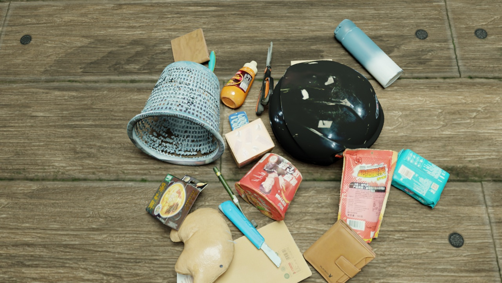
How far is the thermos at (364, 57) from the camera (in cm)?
98.6
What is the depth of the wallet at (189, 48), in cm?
102.4
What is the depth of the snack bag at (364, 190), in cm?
80.8
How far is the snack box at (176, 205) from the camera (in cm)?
85.1
